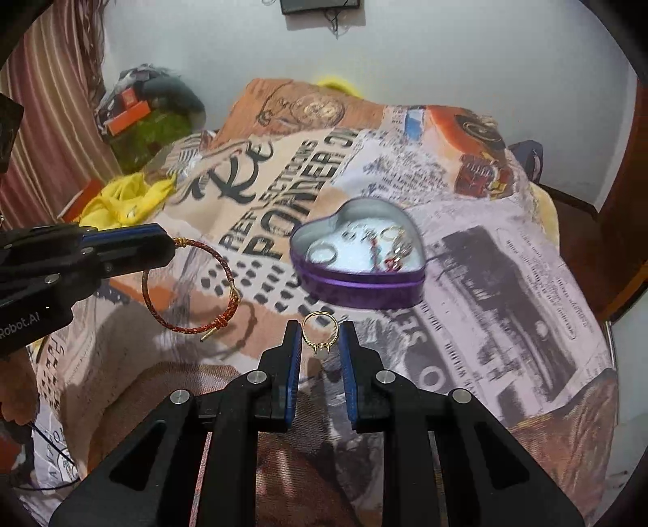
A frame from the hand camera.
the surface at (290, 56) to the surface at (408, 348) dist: 148.4 cm
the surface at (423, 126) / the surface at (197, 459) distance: 69.4 cm
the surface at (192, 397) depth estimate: 6.5 cm
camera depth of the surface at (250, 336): 16.7 cm
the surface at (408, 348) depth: 14.2 cm
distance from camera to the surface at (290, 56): 99.4 cm
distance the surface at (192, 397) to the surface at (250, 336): 10.3 cm
